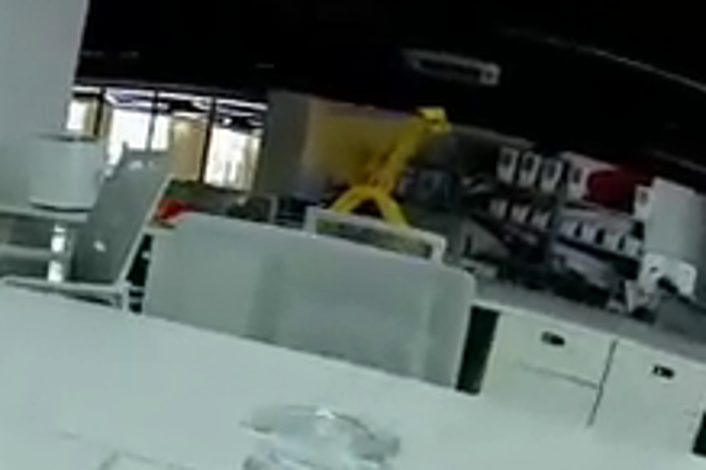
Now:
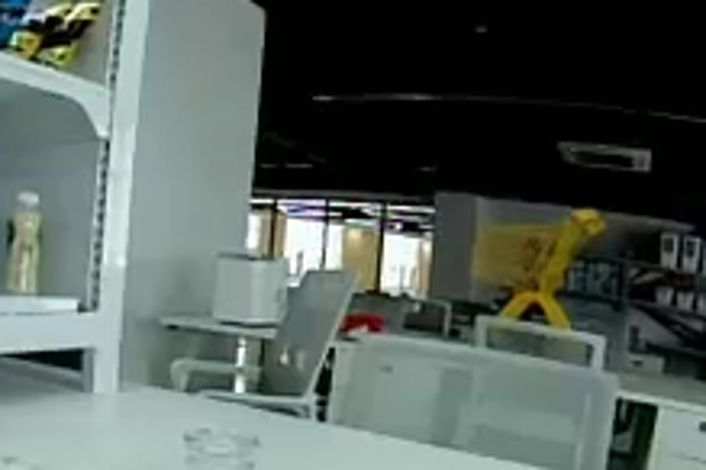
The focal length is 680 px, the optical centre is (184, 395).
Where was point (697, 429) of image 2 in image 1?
[540, 340]
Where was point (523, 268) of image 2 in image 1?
[353, 172]
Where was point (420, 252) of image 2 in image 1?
[248, 148]
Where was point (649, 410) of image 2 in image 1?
[489, 316]
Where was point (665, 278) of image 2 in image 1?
[500, 191]
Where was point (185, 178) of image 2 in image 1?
[6, 56]
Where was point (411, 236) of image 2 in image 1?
[239, 132]
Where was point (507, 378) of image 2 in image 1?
[339, 268]
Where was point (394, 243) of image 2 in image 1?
[222, 137]
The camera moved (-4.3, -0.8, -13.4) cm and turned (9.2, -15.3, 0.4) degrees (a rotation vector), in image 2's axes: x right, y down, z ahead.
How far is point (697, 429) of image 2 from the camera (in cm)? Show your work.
In image 1: (540, 340)
Lens distortion: too large to triangulate
Depth ≈ 171.8 cm
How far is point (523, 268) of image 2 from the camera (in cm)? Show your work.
In image 1: (353, 172)
Lens distortion: too large to triangulate
Depth ≈ 229.8 cm
